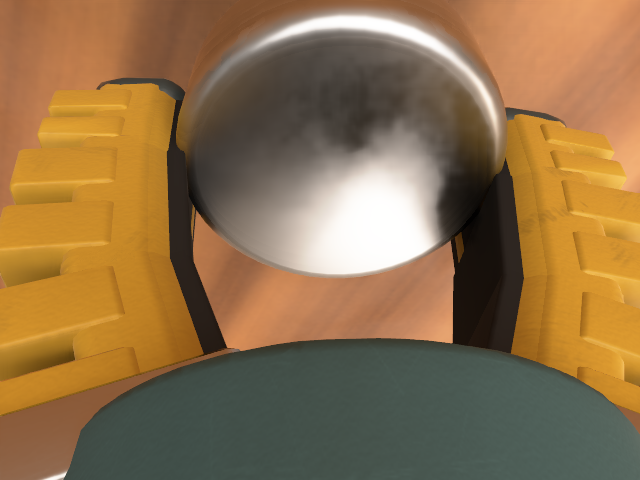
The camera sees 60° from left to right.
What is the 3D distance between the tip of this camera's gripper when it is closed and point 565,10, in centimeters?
7.0

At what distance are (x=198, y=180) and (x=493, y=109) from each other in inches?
2.06

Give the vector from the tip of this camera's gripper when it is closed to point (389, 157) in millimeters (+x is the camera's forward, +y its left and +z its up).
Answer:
(-20, -10, 3)

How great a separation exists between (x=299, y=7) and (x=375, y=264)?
0.054 m

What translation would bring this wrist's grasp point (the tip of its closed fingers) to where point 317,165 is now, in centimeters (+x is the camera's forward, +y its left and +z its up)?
(-1.9, 0.3, 0.1)

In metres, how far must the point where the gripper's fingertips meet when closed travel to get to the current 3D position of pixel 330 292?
0.088

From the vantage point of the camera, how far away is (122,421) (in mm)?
49

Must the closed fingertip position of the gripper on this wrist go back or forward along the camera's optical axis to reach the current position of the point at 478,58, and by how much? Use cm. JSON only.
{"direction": "back", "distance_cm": 3.0}

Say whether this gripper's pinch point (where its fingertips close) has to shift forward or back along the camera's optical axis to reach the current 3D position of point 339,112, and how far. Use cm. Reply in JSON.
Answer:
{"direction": "back", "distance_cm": 2.7}

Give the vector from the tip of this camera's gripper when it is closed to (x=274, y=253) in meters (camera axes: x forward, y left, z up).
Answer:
(-0.004, 0.012, -0.015)

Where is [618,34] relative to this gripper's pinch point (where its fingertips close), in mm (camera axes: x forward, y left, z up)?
(17, -70, 38)

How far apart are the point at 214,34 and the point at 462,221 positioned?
0.057m

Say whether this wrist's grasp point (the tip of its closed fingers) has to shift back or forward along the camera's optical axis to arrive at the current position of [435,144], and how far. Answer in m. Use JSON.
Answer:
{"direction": "back", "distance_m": 0.022}

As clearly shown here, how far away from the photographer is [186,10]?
12.9 centimetres

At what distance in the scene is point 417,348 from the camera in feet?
0.153

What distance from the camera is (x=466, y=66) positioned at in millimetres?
86

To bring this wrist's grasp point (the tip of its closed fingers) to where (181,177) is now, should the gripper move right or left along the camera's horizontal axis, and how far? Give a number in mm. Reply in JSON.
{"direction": "left", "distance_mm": 25}

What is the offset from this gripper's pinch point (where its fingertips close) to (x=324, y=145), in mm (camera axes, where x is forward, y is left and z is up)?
(-22, 2, 4)

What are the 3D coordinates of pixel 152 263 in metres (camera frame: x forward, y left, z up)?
(0.075, 0.023, -0.003)

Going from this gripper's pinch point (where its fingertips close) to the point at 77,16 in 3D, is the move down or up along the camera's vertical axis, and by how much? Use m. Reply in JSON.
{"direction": "up", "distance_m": 0.040}
